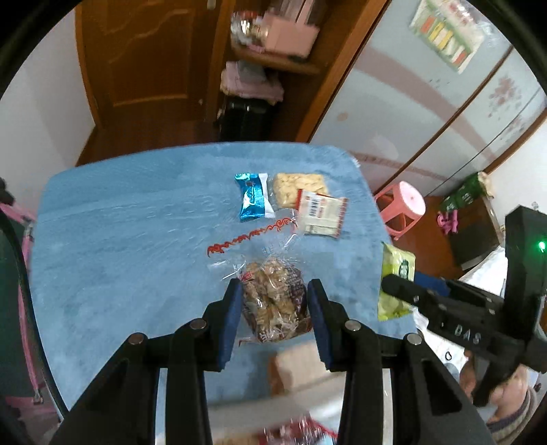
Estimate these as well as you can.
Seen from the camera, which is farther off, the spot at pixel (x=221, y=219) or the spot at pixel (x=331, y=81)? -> spot at pixel (x=331, y=81)
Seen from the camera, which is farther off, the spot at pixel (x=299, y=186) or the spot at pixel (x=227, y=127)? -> spot at pixel (x=227, y=127)
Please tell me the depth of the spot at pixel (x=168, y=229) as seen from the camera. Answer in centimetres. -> 26.5
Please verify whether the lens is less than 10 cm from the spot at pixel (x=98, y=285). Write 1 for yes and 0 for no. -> 0
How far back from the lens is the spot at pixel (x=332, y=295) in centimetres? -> 28.9
